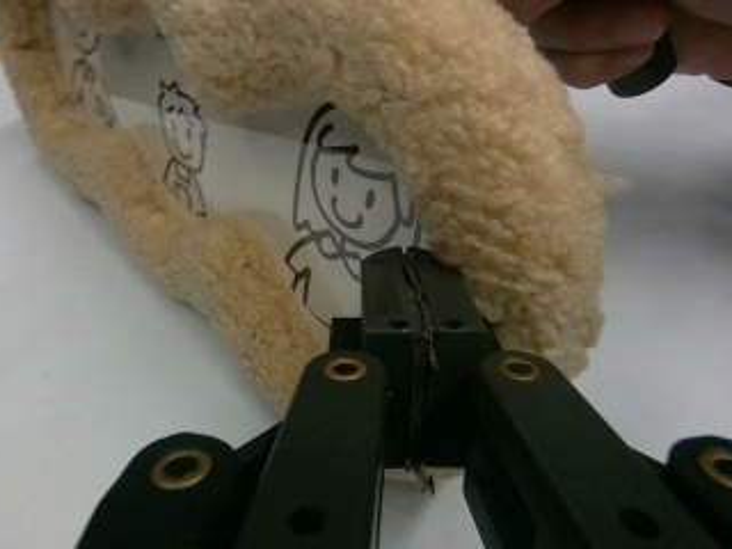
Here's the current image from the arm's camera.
Camera distance of the spot at (300, 335), in cm? Roughly is fine. Just the number.
16

Camera distance of the spot at (337, 264), in cm? Roughly is fine. Just the number.
15

Camera distance of the spot at (454, 69), in cm? Roughly is fine. Just the number.
8

Camera distance of the spot at (451, 426), in cm? Roughly is fine. Just the number.
8

Camera distance of the spot at (616, 126), in cm? Roughly is fine. Just the number.
29

Camera distance of the spot at (316, 145), in cm? Roughly is fine. Just the number.
13

